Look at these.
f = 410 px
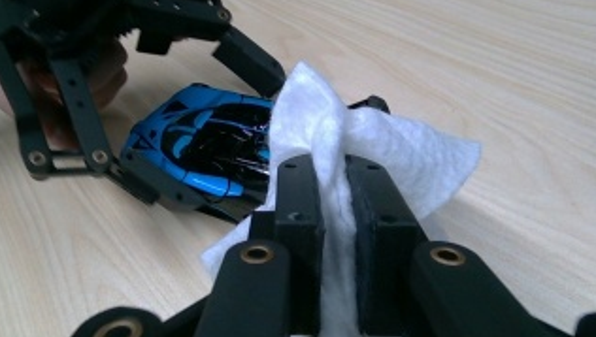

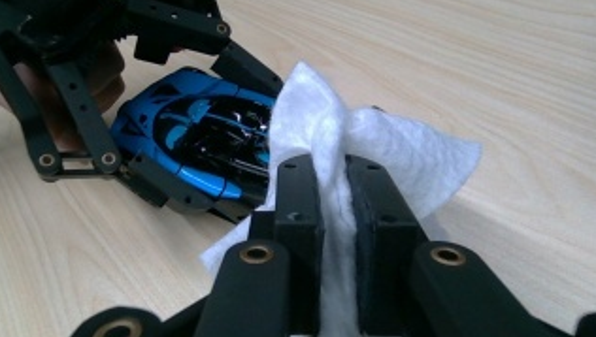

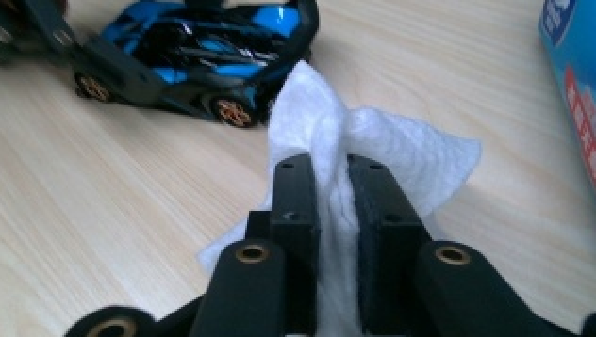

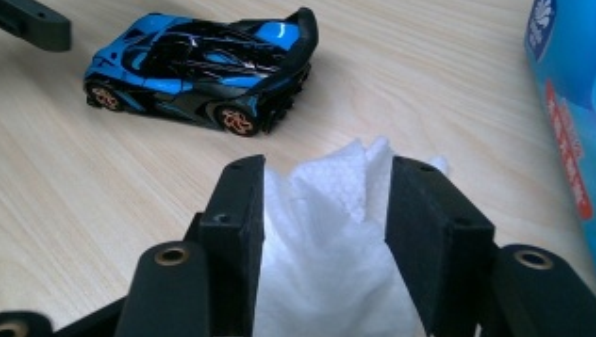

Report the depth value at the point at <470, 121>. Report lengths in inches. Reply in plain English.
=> It's about 7.7 inches away.
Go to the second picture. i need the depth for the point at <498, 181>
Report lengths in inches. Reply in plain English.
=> It's about 7.3 inches away.
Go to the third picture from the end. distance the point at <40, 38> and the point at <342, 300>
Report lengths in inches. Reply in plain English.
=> I get 6.2 inches.
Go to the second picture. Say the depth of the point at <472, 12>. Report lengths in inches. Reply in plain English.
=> About 10.6 inches from the camera.
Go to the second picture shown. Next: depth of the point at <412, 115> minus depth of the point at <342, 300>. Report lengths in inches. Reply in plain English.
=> By about 5.3 inches.
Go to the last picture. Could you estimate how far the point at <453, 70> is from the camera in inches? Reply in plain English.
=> Close to 8.5 inches.
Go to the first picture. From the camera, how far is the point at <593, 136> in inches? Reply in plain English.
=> Approximately 7.4 inches.
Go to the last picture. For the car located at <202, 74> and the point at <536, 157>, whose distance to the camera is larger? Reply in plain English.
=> The farther one is the car located at <202, 74>.
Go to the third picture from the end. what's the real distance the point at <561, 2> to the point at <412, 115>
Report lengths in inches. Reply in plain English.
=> 5.1 inches or so.
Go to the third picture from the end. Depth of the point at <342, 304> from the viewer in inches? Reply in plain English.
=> Approximately 3.4 inches.
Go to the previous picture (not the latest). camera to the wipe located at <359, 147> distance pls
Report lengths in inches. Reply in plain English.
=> 4.6 inches or so.
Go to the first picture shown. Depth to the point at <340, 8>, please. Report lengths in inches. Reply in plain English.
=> Its depth is about 11.6 inches.
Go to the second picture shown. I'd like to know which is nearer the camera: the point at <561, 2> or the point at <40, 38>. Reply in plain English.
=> The point at <40, 38> is the nearer one.
